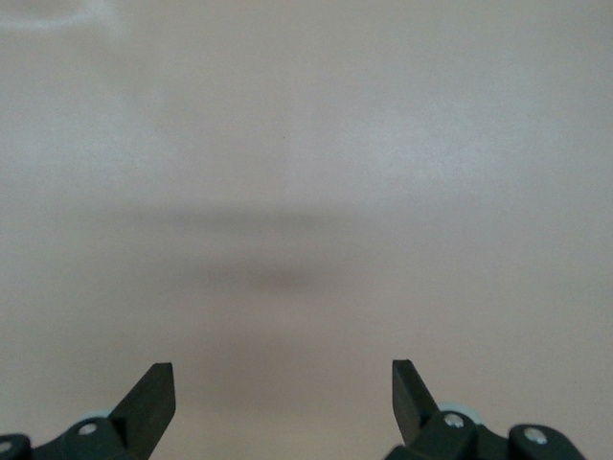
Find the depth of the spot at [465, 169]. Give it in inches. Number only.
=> 21.3
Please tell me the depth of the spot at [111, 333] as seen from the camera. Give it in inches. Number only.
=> 26.1
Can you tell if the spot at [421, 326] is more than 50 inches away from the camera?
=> No.
